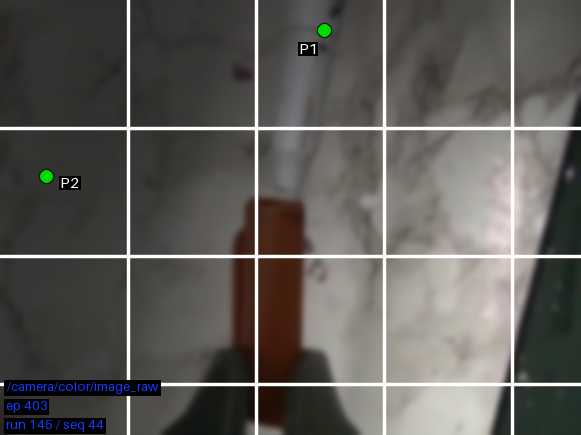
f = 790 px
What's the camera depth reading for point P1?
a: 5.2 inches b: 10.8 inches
a
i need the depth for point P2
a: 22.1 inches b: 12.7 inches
b
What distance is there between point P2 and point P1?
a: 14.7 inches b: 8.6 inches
b
